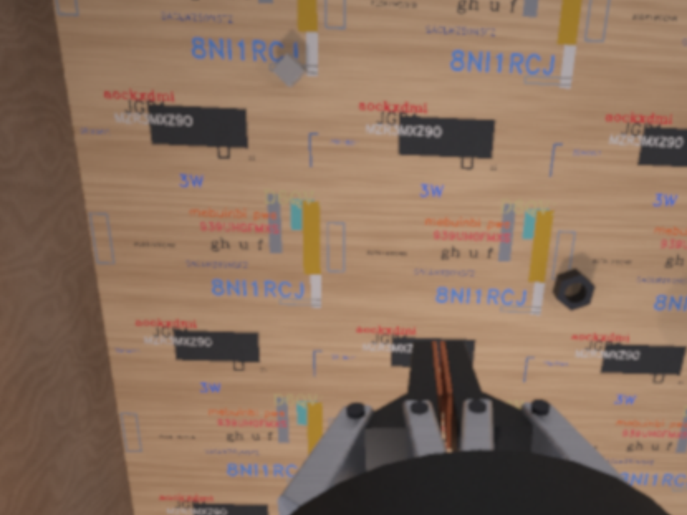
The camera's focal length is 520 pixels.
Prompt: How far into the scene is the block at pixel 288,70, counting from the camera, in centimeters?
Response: 41.8 centimeters.

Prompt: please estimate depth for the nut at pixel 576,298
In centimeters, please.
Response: 46.4 centimeters.

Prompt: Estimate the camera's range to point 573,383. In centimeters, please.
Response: 50.6 centimeters.

